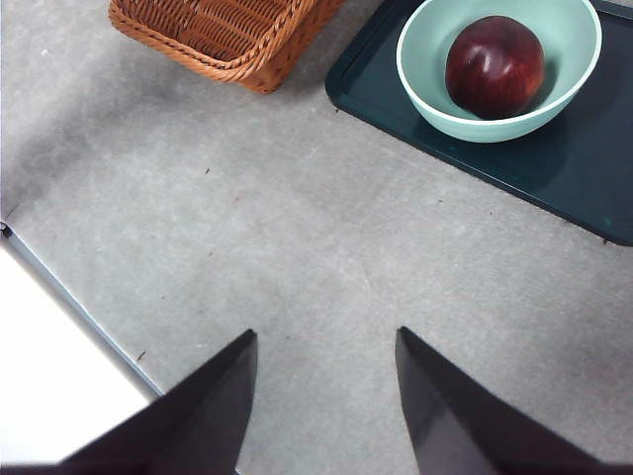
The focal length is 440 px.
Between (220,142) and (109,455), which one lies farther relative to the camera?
(220,142)

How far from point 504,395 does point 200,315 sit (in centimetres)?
21.6

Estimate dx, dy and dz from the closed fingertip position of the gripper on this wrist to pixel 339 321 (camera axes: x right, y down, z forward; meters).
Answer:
(0.010, 0.029, 0.182)

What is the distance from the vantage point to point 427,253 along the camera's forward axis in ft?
1.00

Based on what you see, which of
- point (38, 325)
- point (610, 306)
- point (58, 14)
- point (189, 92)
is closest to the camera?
point (610, 306)

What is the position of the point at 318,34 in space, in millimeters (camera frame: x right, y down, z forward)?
(-5, -182, 404)

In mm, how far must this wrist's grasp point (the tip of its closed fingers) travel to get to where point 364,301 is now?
185

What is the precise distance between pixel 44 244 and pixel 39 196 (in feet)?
0.18

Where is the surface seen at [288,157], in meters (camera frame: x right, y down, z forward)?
(-0.030, -0.064, 0.366)

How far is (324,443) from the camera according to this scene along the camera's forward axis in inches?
11.09

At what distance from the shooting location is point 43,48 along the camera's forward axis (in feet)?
1.69

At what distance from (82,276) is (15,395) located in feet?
0.35

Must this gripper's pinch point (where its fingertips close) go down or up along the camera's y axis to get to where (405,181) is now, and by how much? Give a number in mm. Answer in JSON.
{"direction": "up", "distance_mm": 70}

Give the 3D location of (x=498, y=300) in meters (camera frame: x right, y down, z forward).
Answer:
(0.110, 0.041, 0.282)

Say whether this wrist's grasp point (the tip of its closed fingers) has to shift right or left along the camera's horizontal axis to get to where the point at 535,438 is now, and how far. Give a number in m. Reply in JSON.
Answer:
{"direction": "right", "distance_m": 0.033}

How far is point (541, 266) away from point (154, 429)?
10.44 inches

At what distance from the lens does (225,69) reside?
335 millimetres

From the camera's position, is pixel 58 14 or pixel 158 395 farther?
pixel 58 14

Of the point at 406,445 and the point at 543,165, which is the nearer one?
the point at 406,445

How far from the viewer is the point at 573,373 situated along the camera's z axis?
257mm

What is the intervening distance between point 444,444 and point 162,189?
0.36 m

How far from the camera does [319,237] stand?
1.088ft

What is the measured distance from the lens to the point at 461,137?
0.976 feet

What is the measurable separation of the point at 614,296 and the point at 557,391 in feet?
0.22

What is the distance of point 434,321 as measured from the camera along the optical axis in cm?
28.9

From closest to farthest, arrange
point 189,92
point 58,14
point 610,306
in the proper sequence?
point 610,306, point 189,92, point 58,14

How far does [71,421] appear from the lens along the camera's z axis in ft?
1.10
